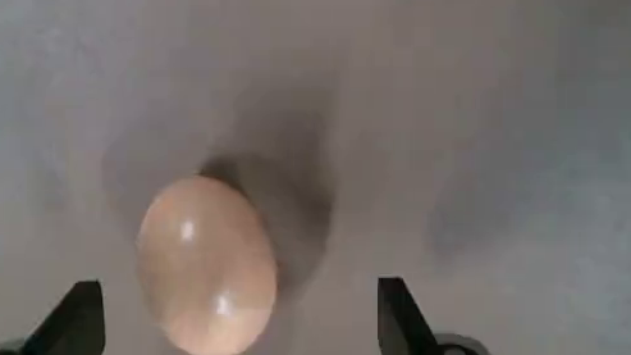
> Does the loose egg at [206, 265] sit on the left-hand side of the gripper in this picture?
yes
